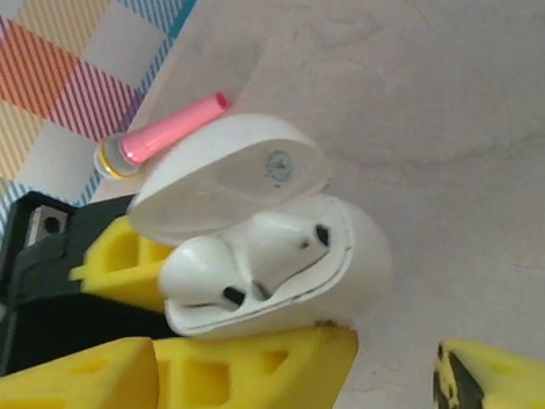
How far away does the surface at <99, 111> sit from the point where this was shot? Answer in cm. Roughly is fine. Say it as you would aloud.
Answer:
seventy centimetres
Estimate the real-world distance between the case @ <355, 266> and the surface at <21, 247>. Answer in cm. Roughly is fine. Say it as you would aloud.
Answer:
eleven centimetres
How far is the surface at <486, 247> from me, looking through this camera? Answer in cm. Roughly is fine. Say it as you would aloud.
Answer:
thirty-one centimetres
